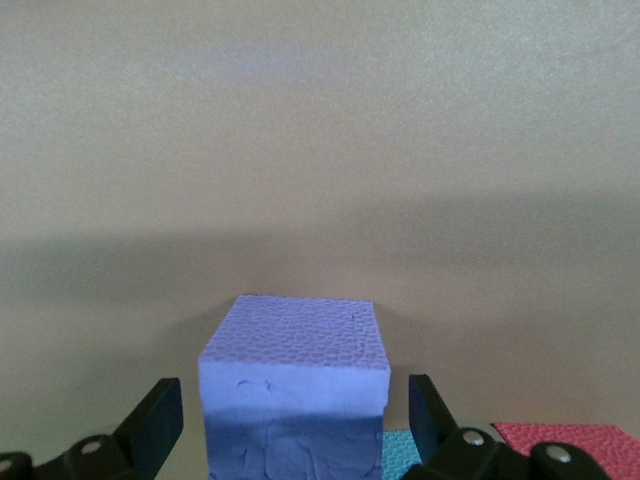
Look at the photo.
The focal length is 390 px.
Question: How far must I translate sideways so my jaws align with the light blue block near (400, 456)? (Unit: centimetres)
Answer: Roughly 4.5cm right.

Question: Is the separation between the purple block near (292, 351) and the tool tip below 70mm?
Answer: Yes.

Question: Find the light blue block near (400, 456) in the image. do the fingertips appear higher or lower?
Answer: In the image, the fingertips appear higher than the light blue block near (400, 456).

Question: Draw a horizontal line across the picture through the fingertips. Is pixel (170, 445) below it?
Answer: Yes.

